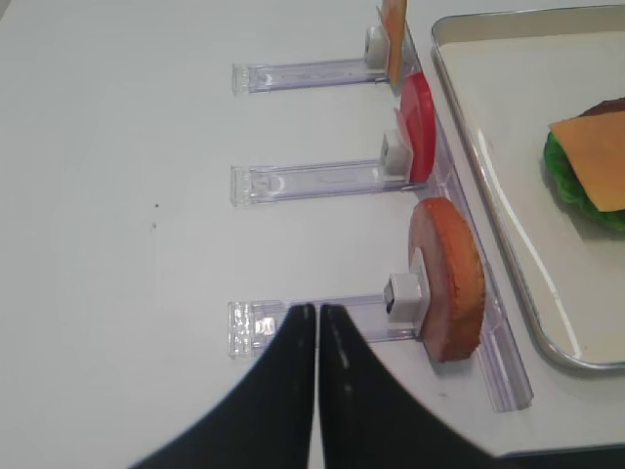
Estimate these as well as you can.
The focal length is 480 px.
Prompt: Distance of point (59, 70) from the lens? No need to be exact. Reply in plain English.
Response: Close to 47cm.

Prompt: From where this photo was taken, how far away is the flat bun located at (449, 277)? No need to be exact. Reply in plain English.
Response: Approximately 25cm.

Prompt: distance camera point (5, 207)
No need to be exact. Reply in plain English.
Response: The camera is 38cm from point (5, 207).

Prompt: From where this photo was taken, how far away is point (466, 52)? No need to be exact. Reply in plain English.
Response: About 47cm from the camera.

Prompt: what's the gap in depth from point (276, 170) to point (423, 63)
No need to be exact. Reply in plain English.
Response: 7cm.

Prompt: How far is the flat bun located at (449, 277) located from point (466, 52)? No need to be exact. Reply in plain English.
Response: They're about 30cm apart.

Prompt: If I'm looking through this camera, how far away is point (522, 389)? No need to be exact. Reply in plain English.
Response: 29cm from the camera.

